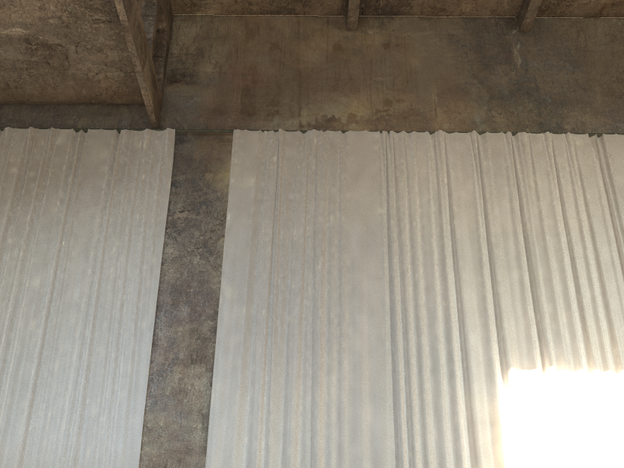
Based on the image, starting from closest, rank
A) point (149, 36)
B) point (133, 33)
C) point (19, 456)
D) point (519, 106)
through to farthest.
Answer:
1. point (19, 456)
2. point (133, 33)
3. point (149, 36)
4. point (519, 106)

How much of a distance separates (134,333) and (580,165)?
759 centimetres

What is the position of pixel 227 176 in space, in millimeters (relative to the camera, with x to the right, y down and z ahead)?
(-1406, -943, 11161)

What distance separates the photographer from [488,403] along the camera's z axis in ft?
29.5

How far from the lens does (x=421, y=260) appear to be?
10.2 meters

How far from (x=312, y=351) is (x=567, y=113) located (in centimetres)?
636

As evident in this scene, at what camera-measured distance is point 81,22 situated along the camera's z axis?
1045cm

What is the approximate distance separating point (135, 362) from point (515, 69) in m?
8.43

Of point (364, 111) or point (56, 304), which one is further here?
point (364, 111)

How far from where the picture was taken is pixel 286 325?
9.60 m

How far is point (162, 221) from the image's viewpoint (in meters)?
10.5

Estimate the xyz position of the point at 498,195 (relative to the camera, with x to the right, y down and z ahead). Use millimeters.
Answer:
(2982, -591, 10848)

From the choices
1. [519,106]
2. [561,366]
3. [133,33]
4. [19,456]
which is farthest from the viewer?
[519,106]

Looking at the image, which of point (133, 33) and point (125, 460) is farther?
point (133, 33)

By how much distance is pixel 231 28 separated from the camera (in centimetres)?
1294

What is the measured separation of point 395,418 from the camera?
29.1ft

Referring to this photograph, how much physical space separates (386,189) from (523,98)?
3255 millimetres

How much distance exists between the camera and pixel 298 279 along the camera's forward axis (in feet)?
32.5

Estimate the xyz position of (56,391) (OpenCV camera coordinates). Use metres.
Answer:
(-3.57, 2.18, 8.94)

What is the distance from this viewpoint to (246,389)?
908 centimetres

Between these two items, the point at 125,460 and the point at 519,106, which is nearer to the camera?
the point at 125,460

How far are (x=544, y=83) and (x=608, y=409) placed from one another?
6059 mm

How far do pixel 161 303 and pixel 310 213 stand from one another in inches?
107
